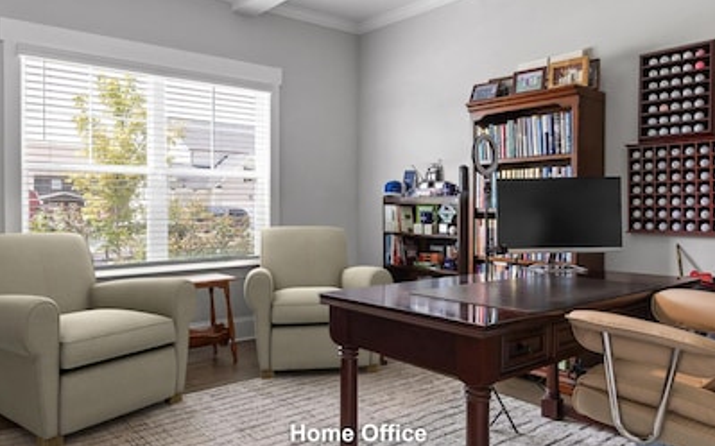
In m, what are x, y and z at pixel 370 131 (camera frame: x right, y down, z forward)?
(0.11, -0.83, 5.41)

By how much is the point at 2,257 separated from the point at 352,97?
3228mm

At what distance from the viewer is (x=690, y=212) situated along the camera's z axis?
3264mm

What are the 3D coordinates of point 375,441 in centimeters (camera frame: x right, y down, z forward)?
(8, 99, 279)

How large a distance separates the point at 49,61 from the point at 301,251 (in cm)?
208

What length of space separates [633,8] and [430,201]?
181cm

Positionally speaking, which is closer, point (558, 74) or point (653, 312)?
point (653, 312)

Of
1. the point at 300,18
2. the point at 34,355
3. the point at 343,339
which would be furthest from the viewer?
the point at 300,18

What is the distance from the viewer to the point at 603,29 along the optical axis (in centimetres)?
367

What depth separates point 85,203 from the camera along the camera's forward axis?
412 centimetres

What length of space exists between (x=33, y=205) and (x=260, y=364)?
71.1 inches

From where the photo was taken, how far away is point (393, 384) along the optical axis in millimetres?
3596

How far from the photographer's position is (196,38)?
4.52 m

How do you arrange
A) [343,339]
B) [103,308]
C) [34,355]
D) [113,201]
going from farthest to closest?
1. [113,201]
2. [103,308]
3. [34,355]
4. [343,339]

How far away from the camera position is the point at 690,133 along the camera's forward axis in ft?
10.5

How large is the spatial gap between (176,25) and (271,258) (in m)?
1.89

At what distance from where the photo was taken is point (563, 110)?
11.8ft

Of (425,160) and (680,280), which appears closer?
(680,280)

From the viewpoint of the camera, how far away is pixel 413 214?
4.80 m

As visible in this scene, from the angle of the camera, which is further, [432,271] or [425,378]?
[432,271]

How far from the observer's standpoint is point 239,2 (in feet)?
15.0

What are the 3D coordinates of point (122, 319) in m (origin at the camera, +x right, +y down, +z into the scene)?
(-1.18, 0.48, 3.05)

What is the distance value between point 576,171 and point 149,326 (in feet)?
8.13
